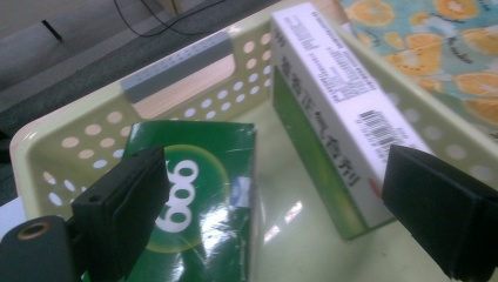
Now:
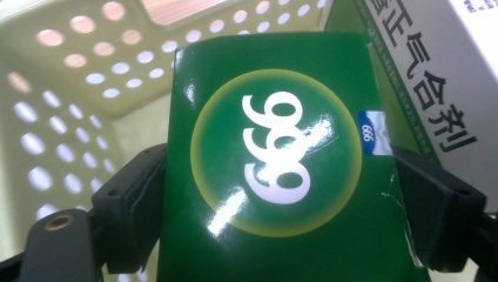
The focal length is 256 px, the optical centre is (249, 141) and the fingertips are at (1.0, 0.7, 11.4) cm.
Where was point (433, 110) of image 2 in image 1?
[338, 159]
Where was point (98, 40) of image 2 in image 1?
[102, 137]
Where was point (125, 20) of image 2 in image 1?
[122, 121]
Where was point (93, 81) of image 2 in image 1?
[98, 166]
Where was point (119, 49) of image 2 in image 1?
[117, 141]
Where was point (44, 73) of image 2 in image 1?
[63, 167]
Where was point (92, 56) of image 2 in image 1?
[97, 149]
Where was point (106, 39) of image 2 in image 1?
[108, 136]
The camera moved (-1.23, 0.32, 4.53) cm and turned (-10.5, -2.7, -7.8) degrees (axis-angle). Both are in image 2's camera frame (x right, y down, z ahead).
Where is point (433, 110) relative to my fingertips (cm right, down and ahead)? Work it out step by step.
Same point in image 1: (338, 159)
Lens distortion: small
Corrected for the turn = (338, 159) rotated by (10.5, 2.7, 7.8) degrees = (352, 125)
Disparity in x = 352 − 433 = -81 px
Pixels from centre = 352 − 249 = 103 px
Depth = (focal length × move right − pixels from centre × move ahead) ÷ disparity = (256 × (-1.23) − 103 × 4.53) ÷ (-81) = (-314.88 − 466.59) ÷ (-81) = -781.47 ÷ (-81) = 9.6 cm
Right of the camera = (x − centre x) × depth ÷ focal length = (433 − 249) × 9.6 ÷ 256 = 6.9 cm
Down from the camera = (y − centre y) × depth ÷ focal length = (110 − 141) × 9.6 ÷ 256 = -1.2 cm
From the fingertips = (right, down, depth) − fingertips = (6.9, -1.2, 9.6) − (1.0, 0.7, 11.4) = (5.9, -1.9, -1.8) cm
Between the fingers? no
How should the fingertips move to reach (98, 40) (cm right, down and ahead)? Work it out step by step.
Same point in image 1: (102, 137)
Lens distortion: small
Corrected for the turn = (102, 137) rotated by (10.5, 2.7, 7.8) degrees = (119, 71)
Disparity in y = 71 − 40 = 31 px
Pixels from centre = 71 − 141 = -70 px
Depth = (focal length × move down − pixels from centre × move ahead) ÷ disparity = (256 × 0.32 − (-70) × 4.53) ÷ 31 = (81.92 − (-317.1)) ÷ 31 = 399.02 ÷ 31 = 12.9 cm
Right of the camera = (x − centre x) × depth ÷ focal length = (98 − 249) × 12.9 ÷ 256 = -7.6 cm
Down from the camera = (y − centre y) × depth ÷ focal length = (40 − 141) × 12.9 ÷ 256 = -5.1 cm
From the fingertips = (right, down, depth) − fingertips = (-7.6, -5.1, 12.9) − (1.0, 0.7, 11.4) = (-8.6, -5.8, 1.5) cm
Between the fingers? no
